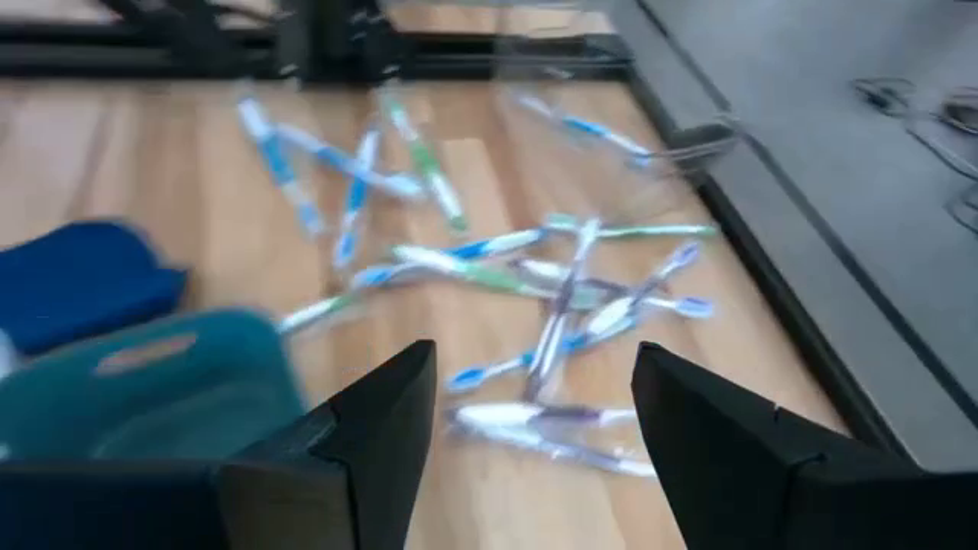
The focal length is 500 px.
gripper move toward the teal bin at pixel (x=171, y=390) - 8.6 inches to the left, then 5.0 inches down, then 7.0 inches forward
